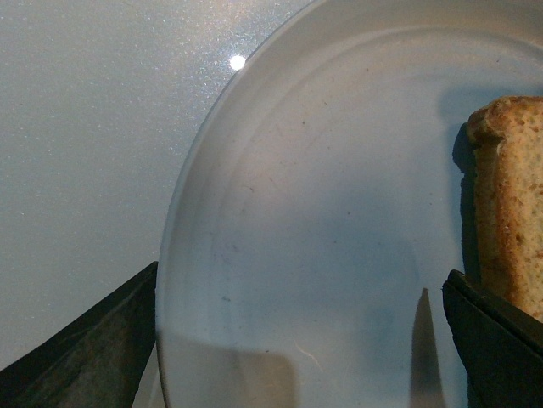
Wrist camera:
Tell me how far into the scene the plate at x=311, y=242 sits, measured from the camera. In inches, please. Round it.
Answer:
4 inches.
Operator here: in the gripper camera, should I jog up or down to aim at the bread?
Answer:
Up.
Relative to my gripper, is the bread on the left or the right?
Answer:
Right.
